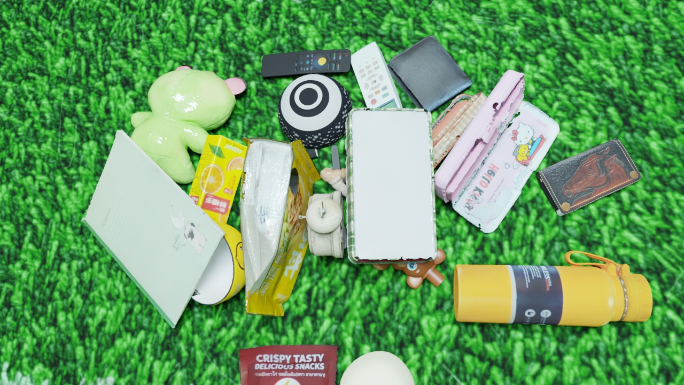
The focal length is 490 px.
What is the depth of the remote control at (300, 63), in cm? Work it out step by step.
Edges: (261, 65), (350, 60)
Real size across the line of sight ≈ 14.6 cm
Size in the image = √((350 − 261)² + (65 − 60)²) = 89 px
Distance = focal length × real size / size in the image = 490 × 14.6 / 89 = 80.4 cm
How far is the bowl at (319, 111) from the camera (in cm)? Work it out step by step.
Edges: (314, 74), (314, 149)
Real size across the line of sight ≈ 11.7 cm
Size in the image = 149 − 74 = 75 px
Distance = focal length × real size / size in the image = 490 × 11.7 / 75 = 76.4 cm
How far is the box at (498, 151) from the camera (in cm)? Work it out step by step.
Edges: (523, 74), (437, 195)
Real size across the line of sight ≈ 21.1 cm
Size in the image = √((523 − 437)² + (195 − 74)²) = 148 px
Distance = focal length × real size / size in the image = 490 × 21.1 / 148 = 69.9 cm
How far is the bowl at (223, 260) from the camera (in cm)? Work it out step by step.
Edges: (235, 228), (207, 305)
Real size across the line of sight ≈ 11.8 cm
Size in the image = √((235 − 207)² + (305 − 228)²) = 82 px
Distance = focal length × real size / size in the image = 490 × 11.8 / 82 = 70.5 cm
